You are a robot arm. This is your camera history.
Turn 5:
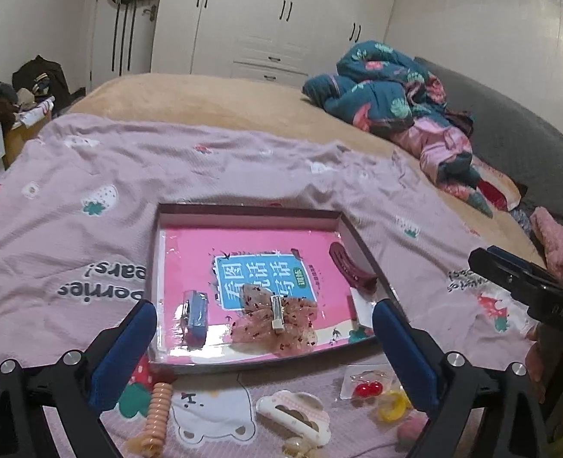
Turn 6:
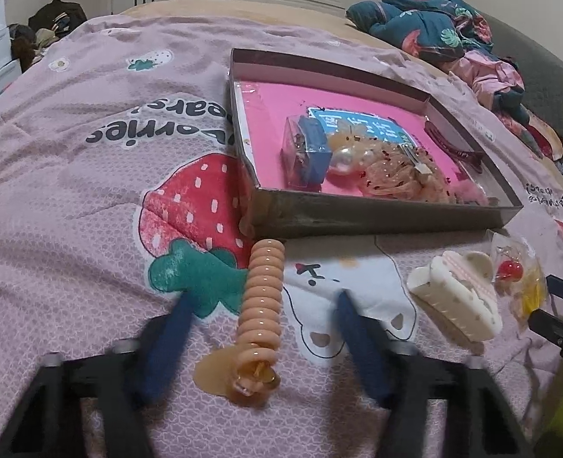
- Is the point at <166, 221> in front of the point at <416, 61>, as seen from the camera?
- yes
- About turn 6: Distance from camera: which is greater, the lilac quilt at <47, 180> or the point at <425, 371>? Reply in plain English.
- From the camera's viewpoint, the farther of the lilac quilt at <47, 180> and the point at <425, 371> is the lilac quilt at <47, 180>.
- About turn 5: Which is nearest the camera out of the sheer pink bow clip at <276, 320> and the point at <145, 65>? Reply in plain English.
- Of the sheer pink bow clip at <276, 320> and the point at <145, 65>, the camera is closer to the sheer pink bow clip at <276, 320>.
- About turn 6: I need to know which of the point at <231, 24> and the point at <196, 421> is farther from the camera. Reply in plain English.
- As for the point at <231, 24> and the point at <196, 421>, the farther away is the point at <231, 24>.
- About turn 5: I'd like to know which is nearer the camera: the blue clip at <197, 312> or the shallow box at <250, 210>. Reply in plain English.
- Comparing the blue clip at <197, 312> with the shallow box at <250, 210>, the nearer to the camera is the blue clip.
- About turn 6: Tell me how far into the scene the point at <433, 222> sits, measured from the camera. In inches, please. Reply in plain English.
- The distance between the lens and the point at <433, 222> is 7in.
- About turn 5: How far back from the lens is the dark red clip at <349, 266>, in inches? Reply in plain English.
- The dark red clip at <349, 266> sits 15in from the camera.
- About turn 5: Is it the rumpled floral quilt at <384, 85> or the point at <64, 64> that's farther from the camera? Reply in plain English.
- Of the pair the rumpled floral quilt at <384, 85> and the point at <64, 64>, the one farther out is the point at <64, 64>.
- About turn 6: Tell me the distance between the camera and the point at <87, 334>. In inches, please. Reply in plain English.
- In camera coordinates, the point at <87, 334> has a depth of 3in.
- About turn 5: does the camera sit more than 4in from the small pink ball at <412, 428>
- yes
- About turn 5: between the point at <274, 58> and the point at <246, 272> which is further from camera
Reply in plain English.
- Of the point at <274, 58> and the point at <246, 272>, the one farther from the camera is the point at <274, 58>.
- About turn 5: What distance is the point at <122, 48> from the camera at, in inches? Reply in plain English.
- The distance between the lens and the point at <122, 48> is 81in.
